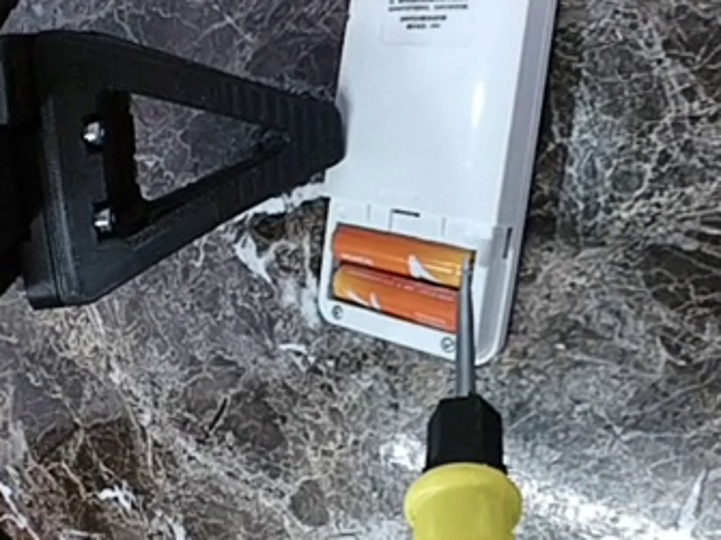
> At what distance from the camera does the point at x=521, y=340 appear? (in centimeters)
18.1 cm or so.
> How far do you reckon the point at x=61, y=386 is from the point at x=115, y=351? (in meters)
0.056 m
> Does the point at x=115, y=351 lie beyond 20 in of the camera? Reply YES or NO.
NO
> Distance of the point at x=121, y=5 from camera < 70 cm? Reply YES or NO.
YES
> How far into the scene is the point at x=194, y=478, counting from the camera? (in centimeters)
Close to 26.7 cm.
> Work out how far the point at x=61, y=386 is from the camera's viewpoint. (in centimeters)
Depth: 33.0 cm.
